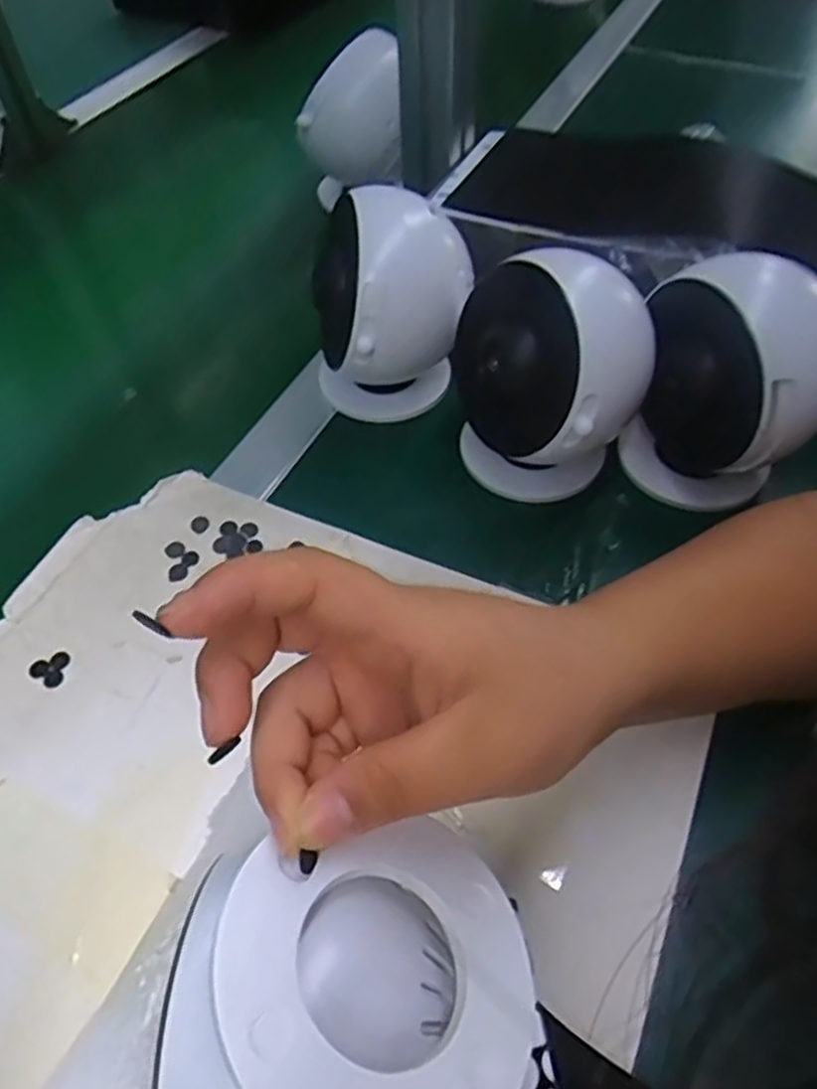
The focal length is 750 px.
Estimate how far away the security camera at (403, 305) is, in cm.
44.0
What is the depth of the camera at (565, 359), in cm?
39.9
